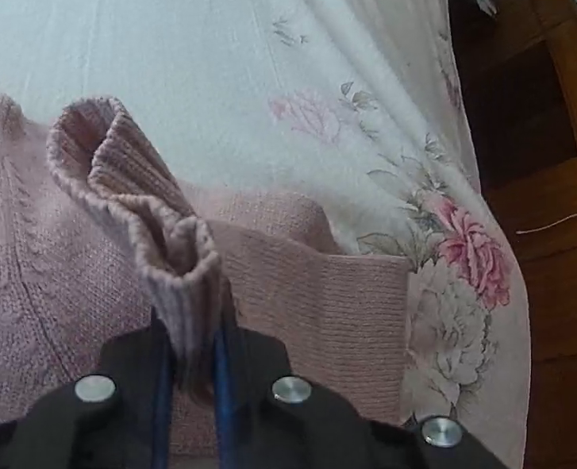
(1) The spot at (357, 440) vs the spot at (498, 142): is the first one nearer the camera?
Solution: yes
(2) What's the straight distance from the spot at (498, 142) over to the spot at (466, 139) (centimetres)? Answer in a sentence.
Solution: That's roughly 111.1 centimeters.
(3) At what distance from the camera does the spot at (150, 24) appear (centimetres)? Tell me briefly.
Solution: Around 39.4 centimeters.
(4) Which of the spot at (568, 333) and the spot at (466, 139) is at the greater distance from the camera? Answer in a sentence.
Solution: The farther one is the spot at (568, 333).
